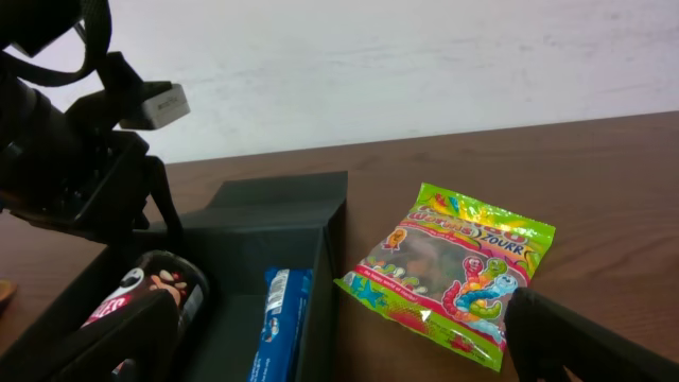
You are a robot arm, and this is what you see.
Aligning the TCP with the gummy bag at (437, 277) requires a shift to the right.
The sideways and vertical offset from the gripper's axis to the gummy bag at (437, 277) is 8 cm to the right and 12 cm down.
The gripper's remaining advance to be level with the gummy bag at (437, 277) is 16 cm.
